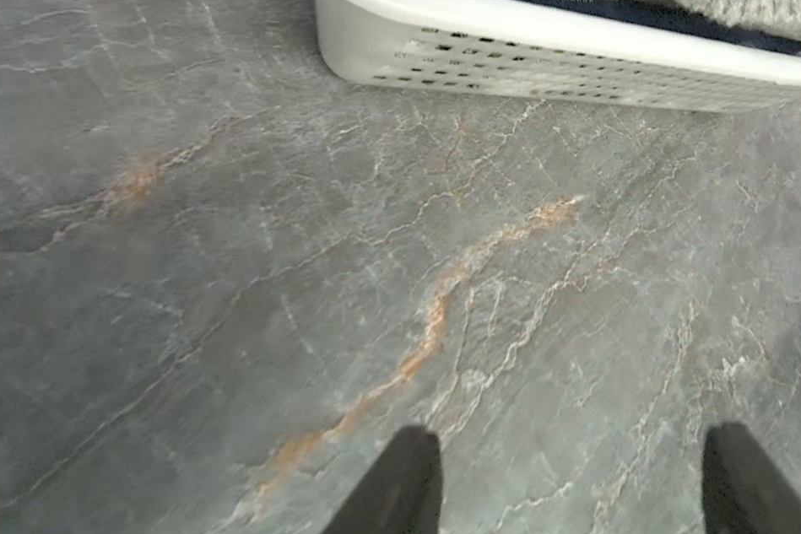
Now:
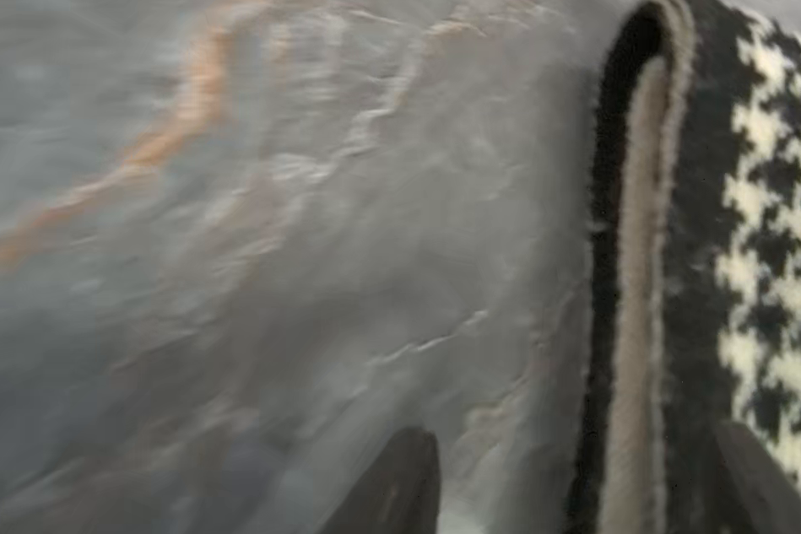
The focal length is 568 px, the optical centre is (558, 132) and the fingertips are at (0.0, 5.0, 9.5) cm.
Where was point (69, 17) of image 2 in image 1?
[380, 289]
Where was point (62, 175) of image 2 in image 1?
[373, 379]
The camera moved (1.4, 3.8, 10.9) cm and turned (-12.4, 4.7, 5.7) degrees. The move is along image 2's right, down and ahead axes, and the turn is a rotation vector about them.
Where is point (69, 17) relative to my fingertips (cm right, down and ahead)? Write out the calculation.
Match in image 1: (380, 289)
Lens distortion: small
Without the rotation = (380, 289) rotated by (12.4, -4.7, -5.7) degrees = (346, 184)
Disparity in x = 346 - 69 = 277 px
Pixels from centre = 346 - 558 = -212 px
Depth = (focal length * move right - pixels from centre * move ahead) / disparity = (568 * 1.4 - (-212) * 10.9) / 277 = (795.2 - (-2310.8)) / 277 = 3106 / 277 = 11.2 cm
Right of the camera: about -9.7 cm
Down from the camera: about -2.1 cm
From the fingertips = (right, down, depth) - fingertips = (-9.7, -2.1, 11.2) - (0.0, 5.0, 9.5) = (-9.7, -7.1, 1.7) cm
Between the fingers? no
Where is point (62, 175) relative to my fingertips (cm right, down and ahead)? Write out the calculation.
Match in image 1: (373, 379)
Lens distortion: small
Without the rotation = (373, 379) rotated by (12.4, -4.7, -5.7) degrees = (354, 266)
Disparity in x = 354 - 62 = 292 px
Pixels from centre = 354 - 558 = -204 px
Depth = (focal length * move right - pixels from centre * move ahead) / disparity = (568 * 1.4 - (-204) * 10.9) / 292 = (795.2 - (-2223.6)) / 292 = 3018.8 / 292 = 10.3 cm
Right of the camera = (x - centre x) * depth / focal length = (62 - 558) * 10.3 / 568 = -9.0 cm
Down from the camera = (y - centre y) * depth / focal length = (175 - 132) * 10.3 / 568 = 0.8 cm
From the fingertips = (right, down, depth) - fingertips = (-9.0, 0.8, 10.3) - (0.0, 5.0, 9.5) = (-9.0, -4.2, 0.8) cm
Between the fingers? no
